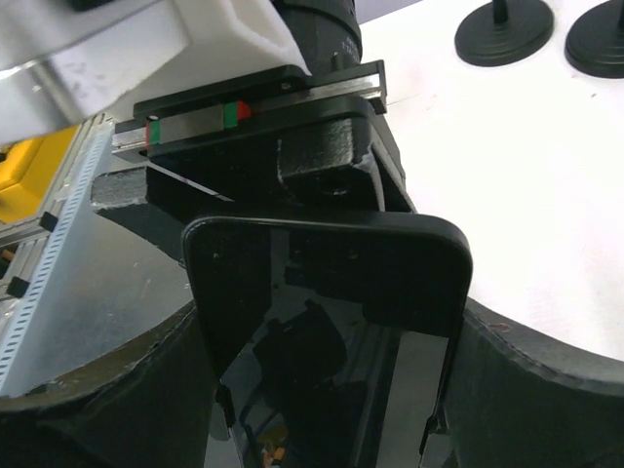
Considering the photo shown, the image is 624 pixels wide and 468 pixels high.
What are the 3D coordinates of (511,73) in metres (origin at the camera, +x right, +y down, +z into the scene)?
(0.228, -0.184, 0.471)

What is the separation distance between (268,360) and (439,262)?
2.36 inches

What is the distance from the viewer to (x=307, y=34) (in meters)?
0.126

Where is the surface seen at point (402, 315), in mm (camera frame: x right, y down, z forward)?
(25, 22, 115)

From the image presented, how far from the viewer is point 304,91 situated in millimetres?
104

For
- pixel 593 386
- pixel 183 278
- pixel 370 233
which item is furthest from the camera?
pixel 183 278

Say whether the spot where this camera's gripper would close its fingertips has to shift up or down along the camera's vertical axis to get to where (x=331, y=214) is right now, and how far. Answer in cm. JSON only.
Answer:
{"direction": "up", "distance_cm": 2.4}

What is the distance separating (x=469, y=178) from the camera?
1.369 ft

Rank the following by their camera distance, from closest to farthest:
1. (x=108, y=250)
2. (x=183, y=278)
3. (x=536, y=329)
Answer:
(x=536, y=329) < (x=183, y=278) < (x=108, y=250)

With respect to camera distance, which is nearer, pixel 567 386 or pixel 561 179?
pixel 567 386

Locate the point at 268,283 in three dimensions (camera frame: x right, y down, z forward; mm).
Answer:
(-11, 13, 109)

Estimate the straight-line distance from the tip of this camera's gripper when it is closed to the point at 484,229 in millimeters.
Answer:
279

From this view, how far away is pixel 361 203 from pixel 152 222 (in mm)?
59

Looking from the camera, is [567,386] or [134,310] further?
[134,310]

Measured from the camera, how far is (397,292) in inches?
4.33

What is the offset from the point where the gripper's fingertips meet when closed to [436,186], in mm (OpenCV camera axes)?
(123, -68, 280)

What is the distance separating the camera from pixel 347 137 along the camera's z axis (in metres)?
0.097

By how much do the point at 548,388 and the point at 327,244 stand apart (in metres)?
0.054

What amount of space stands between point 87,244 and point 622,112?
712 mm

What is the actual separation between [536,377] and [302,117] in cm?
7.6

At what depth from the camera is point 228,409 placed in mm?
144

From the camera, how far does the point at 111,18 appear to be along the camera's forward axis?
0.221 feet

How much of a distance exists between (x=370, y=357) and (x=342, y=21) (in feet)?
0.356

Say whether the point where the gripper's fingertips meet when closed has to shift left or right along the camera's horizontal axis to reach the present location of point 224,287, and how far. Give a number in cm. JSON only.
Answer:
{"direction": "left", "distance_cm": 2.8}

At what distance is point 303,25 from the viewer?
12.8 cm

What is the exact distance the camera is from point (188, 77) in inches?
4.15

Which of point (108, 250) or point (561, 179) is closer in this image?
point (561, 179)
